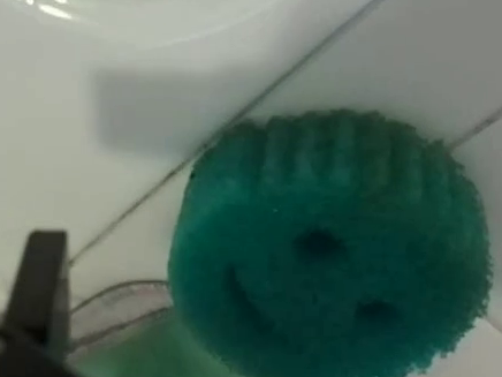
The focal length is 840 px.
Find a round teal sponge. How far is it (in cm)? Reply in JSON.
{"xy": [327, 269], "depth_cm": 25.0}
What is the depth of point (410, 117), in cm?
26.2
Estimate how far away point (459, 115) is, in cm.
25.8
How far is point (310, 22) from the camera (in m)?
0.251
